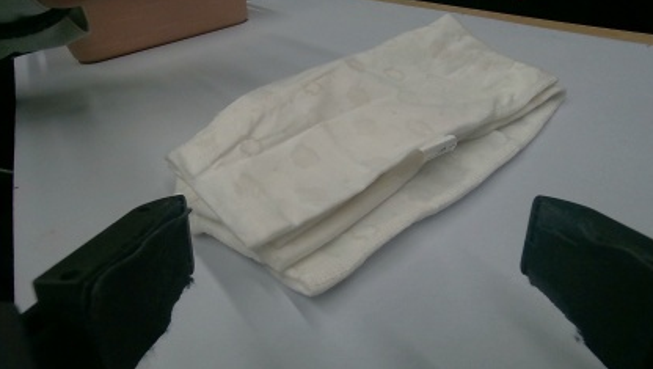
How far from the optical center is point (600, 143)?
0.700 ft

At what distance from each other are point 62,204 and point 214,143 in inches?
4.51

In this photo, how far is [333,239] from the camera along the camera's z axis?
6.82 inches

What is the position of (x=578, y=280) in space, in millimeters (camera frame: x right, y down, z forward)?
(49, 19, 66)

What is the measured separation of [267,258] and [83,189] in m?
0.159

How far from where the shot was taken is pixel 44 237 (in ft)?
0.642

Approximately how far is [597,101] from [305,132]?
0.729 feet

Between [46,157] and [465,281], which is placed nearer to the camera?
[465,281]

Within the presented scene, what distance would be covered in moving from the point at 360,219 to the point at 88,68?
0.418 meters

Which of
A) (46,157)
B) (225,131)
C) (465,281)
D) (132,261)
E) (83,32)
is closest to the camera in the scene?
(132,261)

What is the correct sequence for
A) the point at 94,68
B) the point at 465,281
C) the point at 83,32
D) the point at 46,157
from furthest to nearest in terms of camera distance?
1. the point at 94,68
2. the point at 83,32
3. the point at 46,157
4. the point at 465,281

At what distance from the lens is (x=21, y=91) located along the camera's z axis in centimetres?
37.4

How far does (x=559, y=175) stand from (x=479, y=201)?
0.054 m

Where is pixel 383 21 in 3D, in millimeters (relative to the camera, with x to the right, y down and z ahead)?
(77, -220, 456)

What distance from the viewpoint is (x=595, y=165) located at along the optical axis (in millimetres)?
197

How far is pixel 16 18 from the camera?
0.297m

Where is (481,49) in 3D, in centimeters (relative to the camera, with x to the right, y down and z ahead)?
(12.7, -11.1, 27.7)

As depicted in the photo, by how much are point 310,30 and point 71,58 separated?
12.50 inches

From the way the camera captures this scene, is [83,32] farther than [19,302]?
Yes

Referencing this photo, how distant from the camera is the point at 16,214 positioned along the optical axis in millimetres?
214

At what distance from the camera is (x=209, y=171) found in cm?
18.1

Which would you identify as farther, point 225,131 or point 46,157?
point 46,157

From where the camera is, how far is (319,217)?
16.2cm
